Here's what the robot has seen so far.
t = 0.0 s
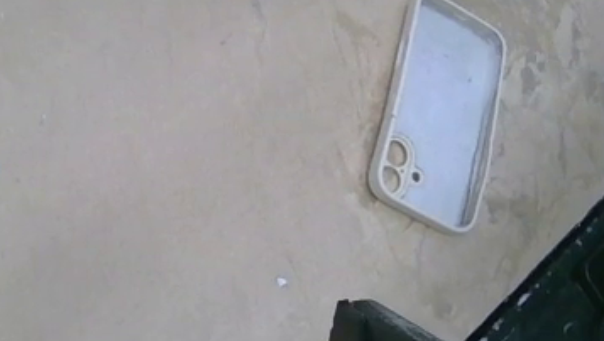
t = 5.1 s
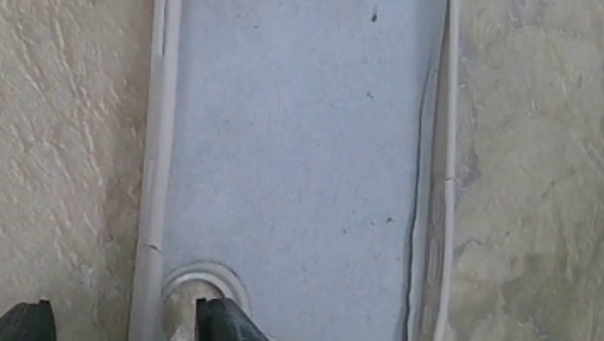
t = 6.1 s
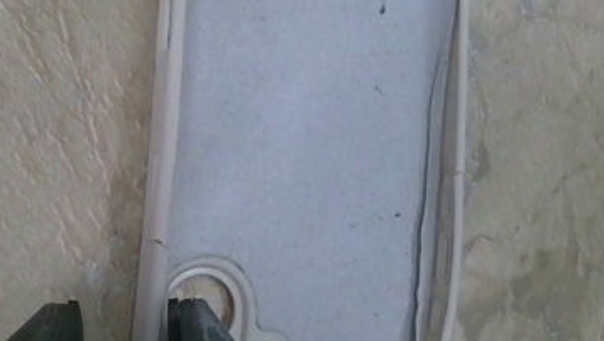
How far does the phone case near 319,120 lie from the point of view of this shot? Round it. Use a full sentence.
Looking through the camera, the phone case near 319,120 is about 18 cm away.

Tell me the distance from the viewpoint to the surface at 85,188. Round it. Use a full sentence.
In camera coordinates, the surface at 85,188 has a depth of 15 cm.

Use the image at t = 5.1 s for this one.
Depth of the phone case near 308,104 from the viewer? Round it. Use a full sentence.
The z-distance from the camera to the phone case near 308,104 is 18 cm.

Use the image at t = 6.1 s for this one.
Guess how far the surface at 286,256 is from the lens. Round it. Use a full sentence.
Relative to the camera, the surface at 286,256 sits at a depth of 17 cm.

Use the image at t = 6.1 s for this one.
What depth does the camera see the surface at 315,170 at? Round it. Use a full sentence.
Seen from the camera, the surface at 315,170 lies at a depth of 18 cm.

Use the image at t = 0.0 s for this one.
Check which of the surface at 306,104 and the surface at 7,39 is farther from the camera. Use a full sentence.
Between the surface at 7,39 and the surface at 306,104, the one that lies farther from the camera is the surface at 306,104.

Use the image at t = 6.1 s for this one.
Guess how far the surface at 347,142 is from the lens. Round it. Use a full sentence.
The range from the camera to the surface at 347,142 is 18 cm.

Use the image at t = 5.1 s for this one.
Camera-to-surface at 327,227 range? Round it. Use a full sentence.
The distance between the lens and the surface at 327,227 is 18 cm.

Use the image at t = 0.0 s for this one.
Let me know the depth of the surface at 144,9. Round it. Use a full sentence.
Looking through the camera, the surface at 144,9 is about 40 cm away.

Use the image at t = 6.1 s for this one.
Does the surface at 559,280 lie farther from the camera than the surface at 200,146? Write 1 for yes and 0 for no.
1

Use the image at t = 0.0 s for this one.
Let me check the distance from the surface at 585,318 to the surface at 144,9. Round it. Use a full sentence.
The surface at 585,318 and the surface at 144,9 are 34 cm apart.

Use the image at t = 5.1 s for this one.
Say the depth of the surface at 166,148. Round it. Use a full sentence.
The surface at 166,148 appears at a camera distance of 16 cm.

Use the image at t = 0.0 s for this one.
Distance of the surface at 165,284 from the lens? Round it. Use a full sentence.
The estimated depth of the surface at 165,284 from the camera is 36 cm.

